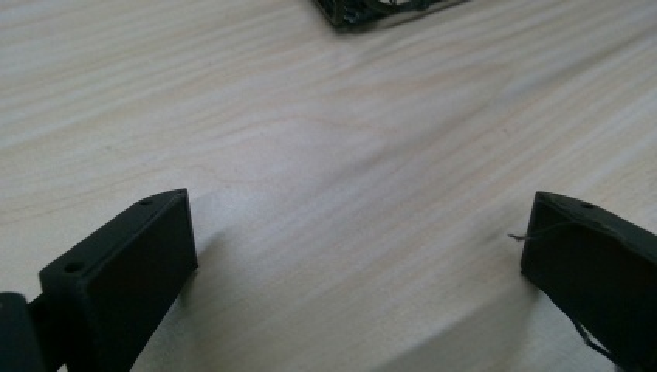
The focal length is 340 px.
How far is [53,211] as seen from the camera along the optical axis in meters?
0.107

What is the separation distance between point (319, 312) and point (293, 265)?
0.015m

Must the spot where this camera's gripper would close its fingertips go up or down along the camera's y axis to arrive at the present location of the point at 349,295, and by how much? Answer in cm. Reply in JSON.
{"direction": "down", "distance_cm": 2.3}

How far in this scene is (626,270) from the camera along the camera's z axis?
6.1 cm

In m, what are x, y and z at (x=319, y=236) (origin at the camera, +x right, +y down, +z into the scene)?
(-0.003, 0.015, 0.102)

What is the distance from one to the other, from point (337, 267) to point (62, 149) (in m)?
0.104

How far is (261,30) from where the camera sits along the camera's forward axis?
141 millimetres

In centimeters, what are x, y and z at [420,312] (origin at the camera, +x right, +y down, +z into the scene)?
(2.5, 3.5, 9.2)

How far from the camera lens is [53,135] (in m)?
0.119

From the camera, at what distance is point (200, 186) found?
4.32 inches

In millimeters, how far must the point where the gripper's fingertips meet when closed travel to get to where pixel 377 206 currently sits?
10

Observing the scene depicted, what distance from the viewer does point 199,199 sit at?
0.354 feet

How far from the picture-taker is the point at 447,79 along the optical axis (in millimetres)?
128

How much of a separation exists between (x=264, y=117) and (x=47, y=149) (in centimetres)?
7.6

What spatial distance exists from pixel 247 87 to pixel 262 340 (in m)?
0.088

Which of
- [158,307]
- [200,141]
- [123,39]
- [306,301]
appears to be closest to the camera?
[158,307]

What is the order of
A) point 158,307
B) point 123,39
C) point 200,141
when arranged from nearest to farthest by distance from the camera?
1. point 158,307
2. point 200,141
3. point 123,39

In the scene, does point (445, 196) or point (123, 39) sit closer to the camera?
point (445, 196)

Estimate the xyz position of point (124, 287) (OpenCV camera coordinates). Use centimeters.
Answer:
(-3.7, 1.8, 6.1)

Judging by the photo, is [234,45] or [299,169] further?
[234,45]

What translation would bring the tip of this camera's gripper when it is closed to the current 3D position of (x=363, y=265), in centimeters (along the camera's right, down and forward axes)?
(0.1, 1.6, -1.6)

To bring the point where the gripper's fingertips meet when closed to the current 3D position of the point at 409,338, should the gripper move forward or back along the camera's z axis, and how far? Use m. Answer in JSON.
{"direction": "back", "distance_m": 0.024}

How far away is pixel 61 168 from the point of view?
113 millimetres

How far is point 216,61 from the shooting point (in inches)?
5.26

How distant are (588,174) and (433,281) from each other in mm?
65

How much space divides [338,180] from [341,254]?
2.5 cm
